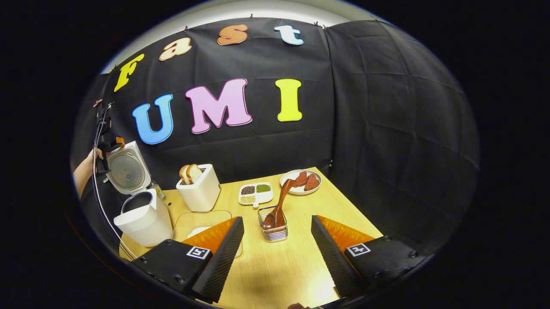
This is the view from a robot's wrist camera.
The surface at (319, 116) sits 850 millimetres from the camera.
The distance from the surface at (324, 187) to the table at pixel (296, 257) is 391 millimetres.
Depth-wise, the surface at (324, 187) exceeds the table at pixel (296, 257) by 312 millimetres.
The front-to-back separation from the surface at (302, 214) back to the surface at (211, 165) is 155 millimetres.
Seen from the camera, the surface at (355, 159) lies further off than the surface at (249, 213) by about 323 millimetres.
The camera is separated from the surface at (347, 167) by 903 millimetres.
